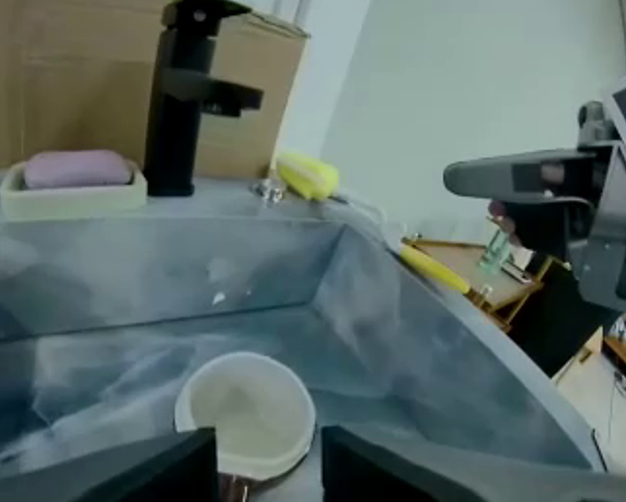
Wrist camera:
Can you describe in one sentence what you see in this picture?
A white round container sits in a grey-blue marbled basin, with a black faucet, a purple bar of soap in a dish and yellow-handled items around the rim, and a robotic gripper on the right.
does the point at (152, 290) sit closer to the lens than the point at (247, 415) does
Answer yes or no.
no
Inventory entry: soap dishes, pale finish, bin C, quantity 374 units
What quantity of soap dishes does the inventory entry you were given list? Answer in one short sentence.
The entry lists 374 units.
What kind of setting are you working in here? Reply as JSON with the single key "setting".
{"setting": "a grey-blue marbled sink basin with a black faucet"}
